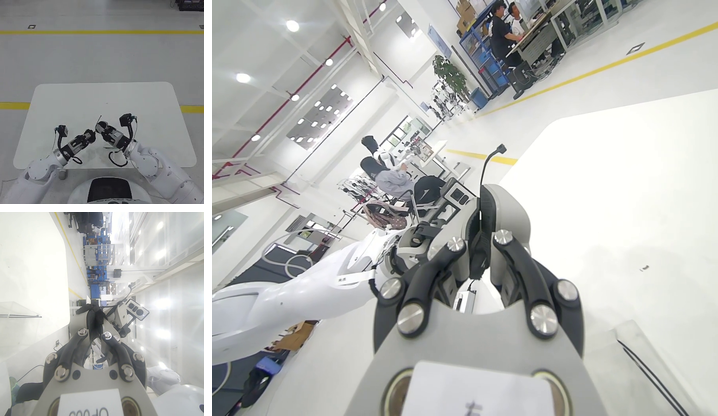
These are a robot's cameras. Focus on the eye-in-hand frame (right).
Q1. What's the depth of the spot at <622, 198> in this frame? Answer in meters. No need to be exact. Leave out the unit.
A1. 0.33

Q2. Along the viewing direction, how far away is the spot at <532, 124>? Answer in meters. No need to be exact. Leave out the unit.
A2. 2.43

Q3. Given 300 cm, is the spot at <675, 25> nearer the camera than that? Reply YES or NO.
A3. YES.

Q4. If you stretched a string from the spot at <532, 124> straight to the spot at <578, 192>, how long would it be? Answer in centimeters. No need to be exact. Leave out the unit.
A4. 230

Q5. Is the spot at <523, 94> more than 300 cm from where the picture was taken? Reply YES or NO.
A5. YES.

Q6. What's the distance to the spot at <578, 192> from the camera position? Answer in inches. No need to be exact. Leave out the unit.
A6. 16

